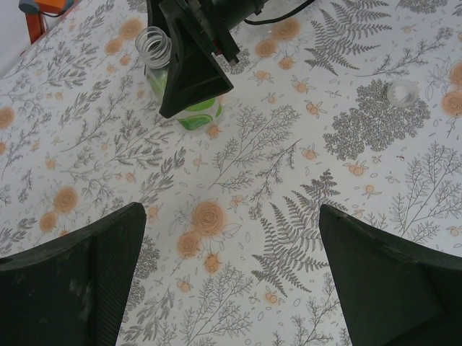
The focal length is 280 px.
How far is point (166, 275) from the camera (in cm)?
36.1
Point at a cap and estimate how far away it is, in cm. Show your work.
Pixel: (402, 91)
Edges: (402, 79), (402, 107)
Size in pixels = 107 - 79 = 28 px
Physical size ≈ 3.6 cm
Distance = focal length * physical size / size in pixels = 280 * 3.6 / 28 = 36.0 cm
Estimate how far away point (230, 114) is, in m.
0.393
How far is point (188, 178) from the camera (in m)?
0.384
